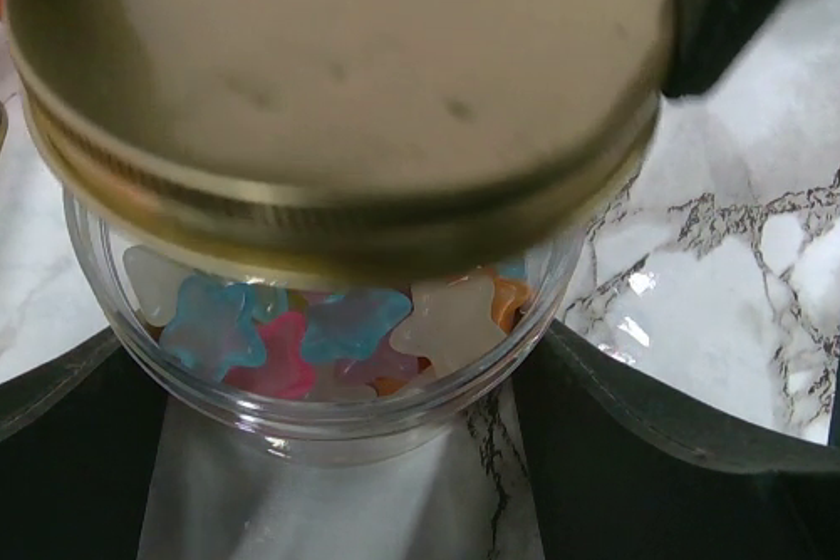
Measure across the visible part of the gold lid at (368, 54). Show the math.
Actual span ≈ 7.1 cm
Opposite edges: (14, 54), (669, 54)
Apparent span = 669 - 14 = 655 px
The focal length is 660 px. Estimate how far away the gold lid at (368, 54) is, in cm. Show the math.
Distance = focal length * actual span / apparent span = 660 * 7.1 / 655 = 7.2 cm
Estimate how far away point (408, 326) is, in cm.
10.8
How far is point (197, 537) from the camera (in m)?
0.136
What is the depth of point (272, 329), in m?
0.102
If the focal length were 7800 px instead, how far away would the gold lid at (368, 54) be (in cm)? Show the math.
Distance = focal length * actual span / apparent span = 7800 * 7.1 / 655 = 84.5 cm
